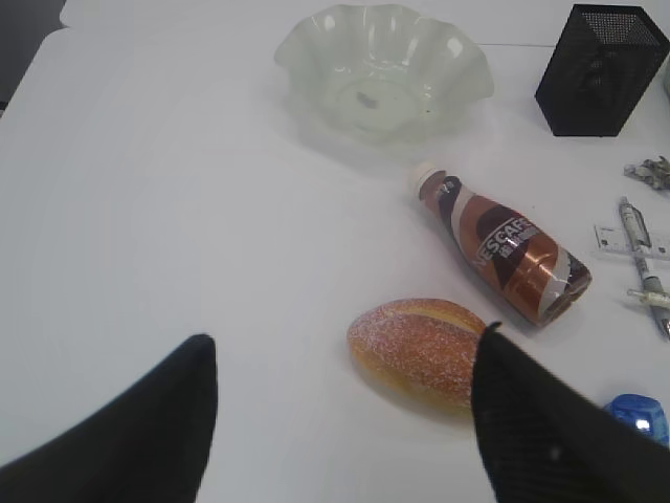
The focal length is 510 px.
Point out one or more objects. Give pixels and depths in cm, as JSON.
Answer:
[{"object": "bread", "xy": [420, 347], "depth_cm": 31.6}]

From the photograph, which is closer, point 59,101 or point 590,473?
point 590,473

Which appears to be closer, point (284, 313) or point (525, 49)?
point (284, 313)

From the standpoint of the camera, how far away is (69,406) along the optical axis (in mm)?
339

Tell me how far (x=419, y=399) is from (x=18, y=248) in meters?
0.330

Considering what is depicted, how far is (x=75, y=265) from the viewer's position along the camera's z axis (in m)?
0.406

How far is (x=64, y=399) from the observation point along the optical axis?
0.341 metres

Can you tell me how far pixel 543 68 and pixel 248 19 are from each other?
1.188 feet

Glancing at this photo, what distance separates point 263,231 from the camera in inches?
17.26

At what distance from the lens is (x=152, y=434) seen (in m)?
0.083

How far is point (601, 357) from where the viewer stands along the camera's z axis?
15.14 inches

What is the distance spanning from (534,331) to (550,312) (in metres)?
0.035

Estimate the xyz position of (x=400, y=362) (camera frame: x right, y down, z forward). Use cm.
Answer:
(4.0, 7.9, 31.9)

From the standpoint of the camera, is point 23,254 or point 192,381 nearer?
point 192,381

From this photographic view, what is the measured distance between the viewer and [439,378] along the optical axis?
311 millimetres

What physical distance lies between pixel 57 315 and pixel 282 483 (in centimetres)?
20.3

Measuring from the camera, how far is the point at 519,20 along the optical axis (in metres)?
0.681

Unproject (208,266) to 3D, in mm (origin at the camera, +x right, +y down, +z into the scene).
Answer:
(-101, 26, 413)
